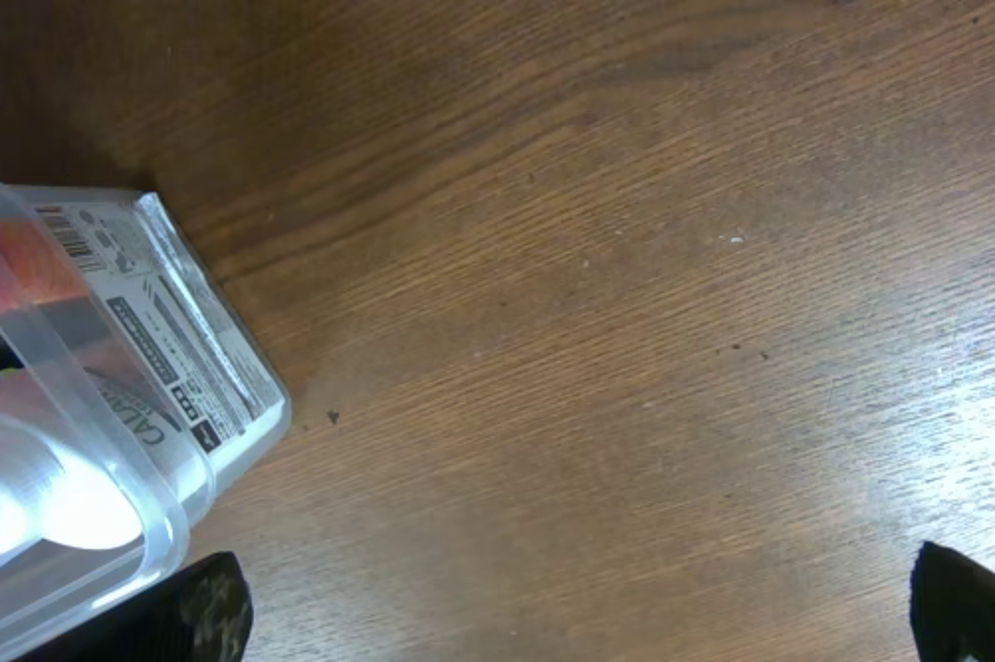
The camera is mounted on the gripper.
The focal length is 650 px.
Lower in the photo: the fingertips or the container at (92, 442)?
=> The fingertips.
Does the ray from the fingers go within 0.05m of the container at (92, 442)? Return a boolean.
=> False
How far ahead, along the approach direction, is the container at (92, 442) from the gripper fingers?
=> Roughly 7.0cm.
